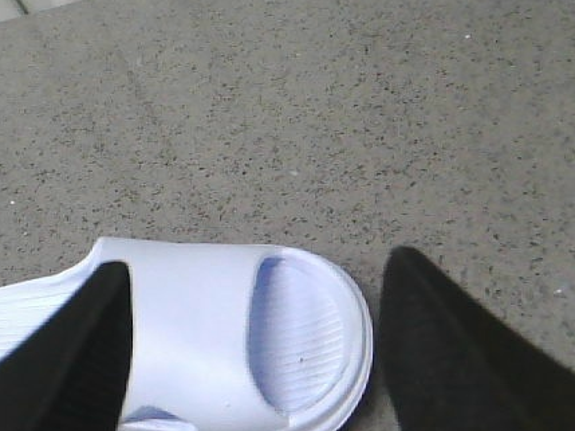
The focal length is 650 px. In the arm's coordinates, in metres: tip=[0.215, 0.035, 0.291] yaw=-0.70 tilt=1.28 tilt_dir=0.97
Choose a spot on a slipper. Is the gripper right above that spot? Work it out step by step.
Slipper: at (251, 361)
Where the gripper would land: below the picture
Error right in the picture ≈ -0.050 m
Error up in the picture ≈ 0.078 m
Picture right, in the arm's axes = (cos(yaw), sin(yaw)) = (cos(-0.70), sin(-0.70)) = (0.765, -0.644)
Picture up, in the arm's axes = (-sin(yaw), cos(yaw)) = (0.644, 0.765)
Move = error right × picture right + error up × picture up = -0.050 × (0.765, -0.644) + 0.078 × (0.644, 0.765) = (0.012, 0.092) m
New position = tip + move = (0.215, 0.035) + (0.012, 0.092) = (0.227, 0.127) m
Length of the move = √(0.012² + 0.092²) = 0.093 m
Lined up (within 0.02 m)? 0.093 ≥ 0.02, so no
